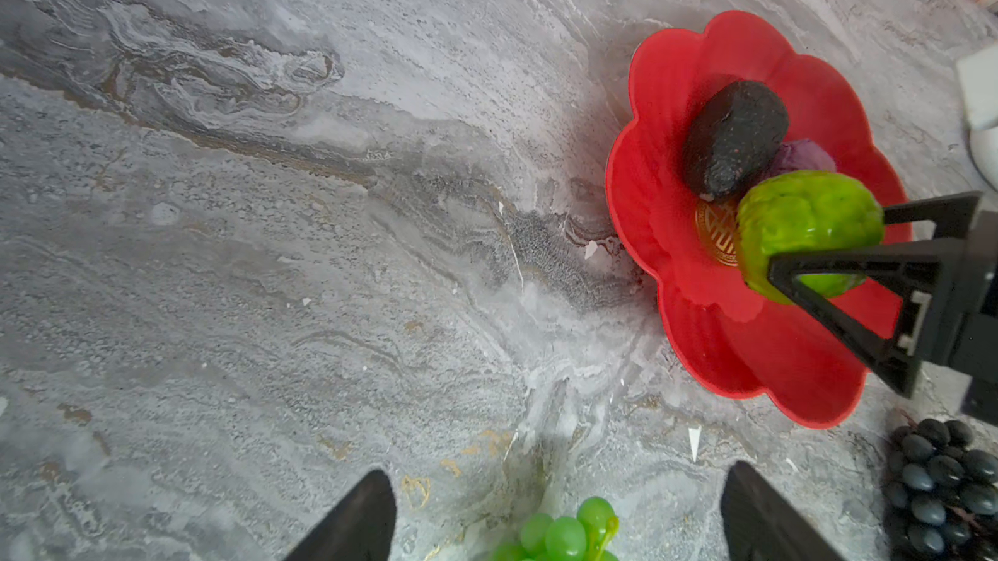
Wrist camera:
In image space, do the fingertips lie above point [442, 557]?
yes

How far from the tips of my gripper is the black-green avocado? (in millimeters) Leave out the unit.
229

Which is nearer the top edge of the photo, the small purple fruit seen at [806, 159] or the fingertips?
the small purple fruit seen at [806, 159]

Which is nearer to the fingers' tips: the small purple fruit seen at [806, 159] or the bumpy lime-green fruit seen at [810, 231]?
bumpy lime-green fruit

